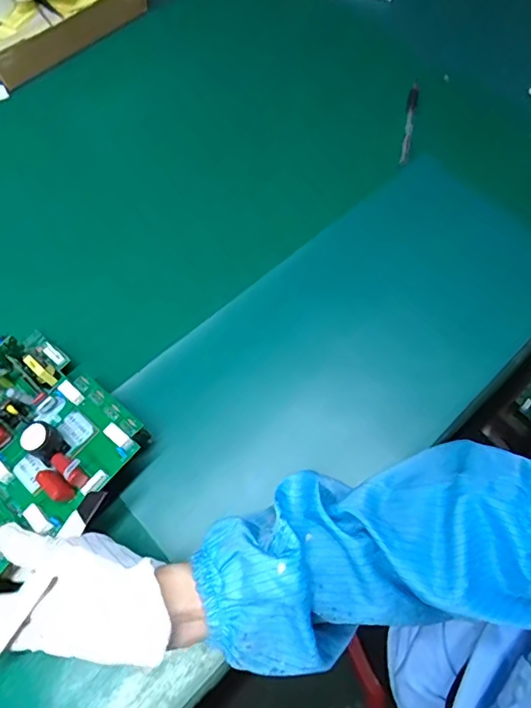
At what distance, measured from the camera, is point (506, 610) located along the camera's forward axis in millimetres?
295

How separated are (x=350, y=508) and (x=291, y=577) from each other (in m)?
0.059

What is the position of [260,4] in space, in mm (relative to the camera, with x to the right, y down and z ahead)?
(-7, -490, 681)

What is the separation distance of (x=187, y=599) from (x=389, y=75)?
1.979 feet

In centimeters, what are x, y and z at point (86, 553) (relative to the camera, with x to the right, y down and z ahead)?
(-11.6, 12.9, 31.3)

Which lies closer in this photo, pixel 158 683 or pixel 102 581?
pixel 102 581

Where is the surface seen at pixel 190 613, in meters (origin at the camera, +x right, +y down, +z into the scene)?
(-0.048, 0.165, 0.309)

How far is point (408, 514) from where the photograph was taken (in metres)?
0.315

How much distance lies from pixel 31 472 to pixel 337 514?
0.234 m

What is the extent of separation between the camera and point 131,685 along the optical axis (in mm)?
352

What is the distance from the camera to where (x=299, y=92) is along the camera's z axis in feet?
2.200

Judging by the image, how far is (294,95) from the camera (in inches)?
26.68

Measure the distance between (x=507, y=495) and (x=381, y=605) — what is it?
10.4 cm

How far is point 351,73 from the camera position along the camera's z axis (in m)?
0.627

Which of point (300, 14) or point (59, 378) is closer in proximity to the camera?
point (59, 378)

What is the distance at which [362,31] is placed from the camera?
615 mm

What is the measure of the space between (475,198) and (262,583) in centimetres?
44.8

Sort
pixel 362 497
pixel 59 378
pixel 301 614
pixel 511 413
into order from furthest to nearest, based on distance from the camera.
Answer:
pixel 511 413
pixel 59 378
pixel 362 497
pixel 301 614

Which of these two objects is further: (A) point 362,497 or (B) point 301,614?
(A) point 362,497

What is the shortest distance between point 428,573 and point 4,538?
0.913 feet

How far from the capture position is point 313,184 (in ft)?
2.252

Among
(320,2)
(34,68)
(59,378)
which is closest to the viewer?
(59,378)

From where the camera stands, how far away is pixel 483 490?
28.6 centimetres
